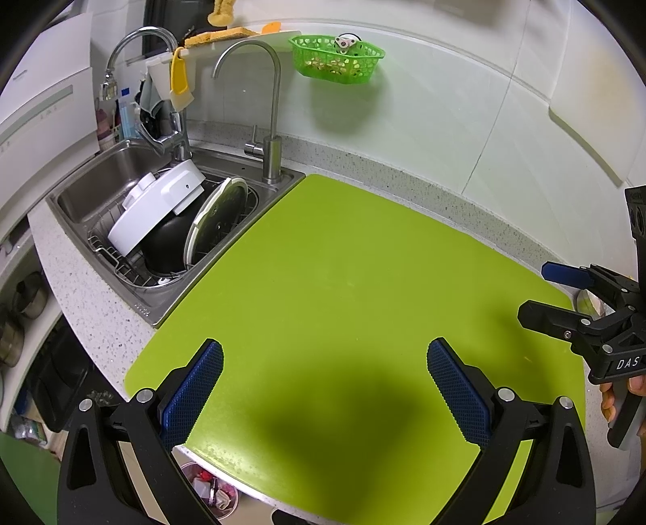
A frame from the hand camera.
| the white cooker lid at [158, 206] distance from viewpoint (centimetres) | 30.5 |
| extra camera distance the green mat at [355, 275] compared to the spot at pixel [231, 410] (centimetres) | 13.3 |
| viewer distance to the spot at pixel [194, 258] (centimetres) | 31.6 |
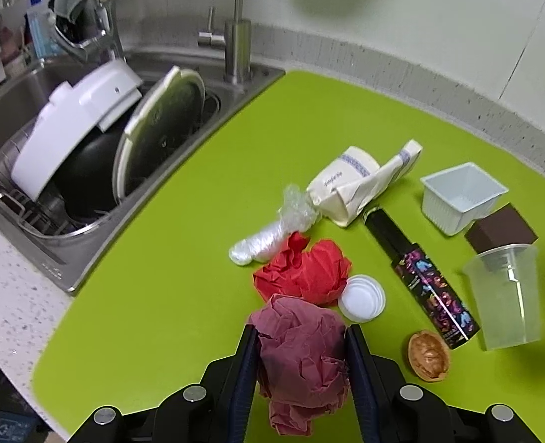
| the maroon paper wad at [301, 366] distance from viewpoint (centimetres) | 10.2 |
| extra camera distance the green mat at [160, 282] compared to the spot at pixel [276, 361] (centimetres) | 10.2 |
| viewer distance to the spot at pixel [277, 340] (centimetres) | 11.1 |
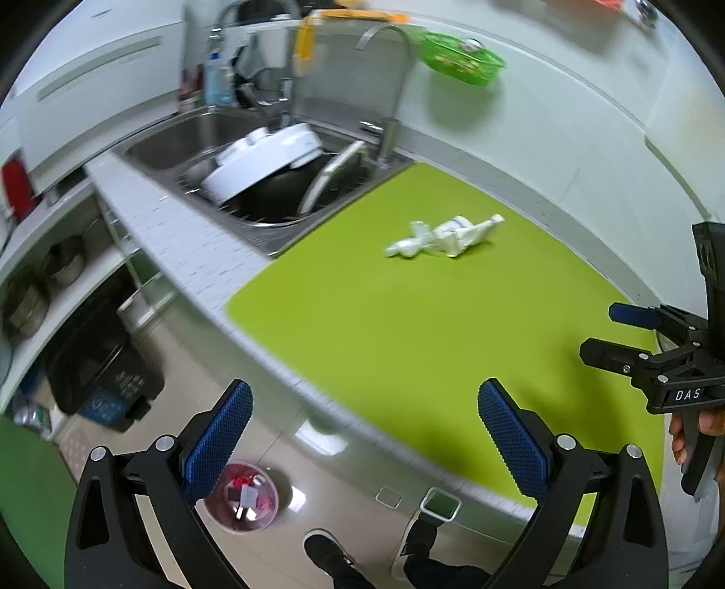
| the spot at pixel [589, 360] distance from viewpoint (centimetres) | 13.6 |
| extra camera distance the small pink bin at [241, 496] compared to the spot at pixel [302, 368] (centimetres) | 43.7 |
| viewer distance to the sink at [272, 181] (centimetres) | 38.2 |
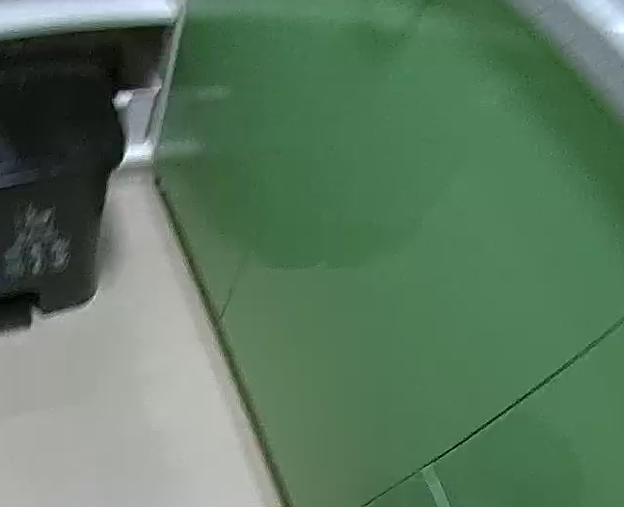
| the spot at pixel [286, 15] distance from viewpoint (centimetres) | 64.5 |
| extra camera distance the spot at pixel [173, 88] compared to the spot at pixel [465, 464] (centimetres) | 51.9 |
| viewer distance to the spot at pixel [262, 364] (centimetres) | 85.2 |
